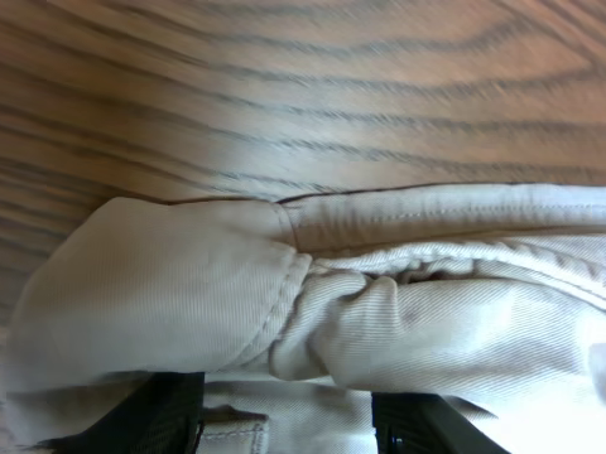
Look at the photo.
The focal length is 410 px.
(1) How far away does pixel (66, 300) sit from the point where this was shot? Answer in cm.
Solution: About 9.0 centimetres.
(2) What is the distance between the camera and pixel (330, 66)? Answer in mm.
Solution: About 108 millimetres.
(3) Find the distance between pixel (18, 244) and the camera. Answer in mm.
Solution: About 94 millimetres.
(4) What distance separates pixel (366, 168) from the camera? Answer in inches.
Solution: About 4.6 inches.
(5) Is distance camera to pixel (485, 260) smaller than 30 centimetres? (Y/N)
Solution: Y.
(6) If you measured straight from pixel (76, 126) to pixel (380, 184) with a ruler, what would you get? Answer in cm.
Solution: About 8.0 centimetres.
